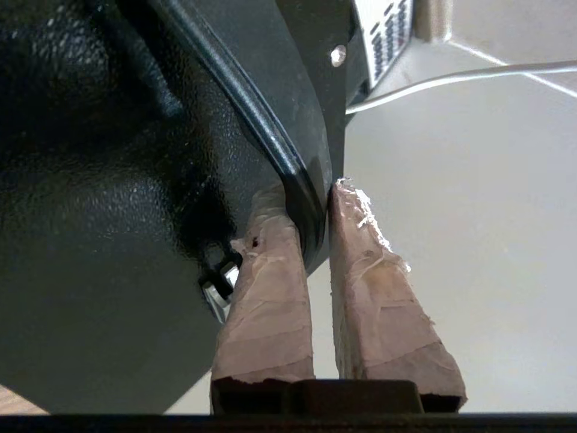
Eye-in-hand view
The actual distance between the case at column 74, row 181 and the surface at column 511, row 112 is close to forty-eight centimetres.
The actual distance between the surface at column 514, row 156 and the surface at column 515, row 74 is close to ten centimetres.
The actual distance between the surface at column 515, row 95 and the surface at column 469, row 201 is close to thirteen centimetres.
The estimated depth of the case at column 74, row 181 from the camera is ten centimetres.
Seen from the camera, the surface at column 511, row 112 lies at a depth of forty-four centimetres.
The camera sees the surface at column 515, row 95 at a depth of forty-five centimetres.
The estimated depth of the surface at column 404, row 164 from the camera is forty-nine centimetres.
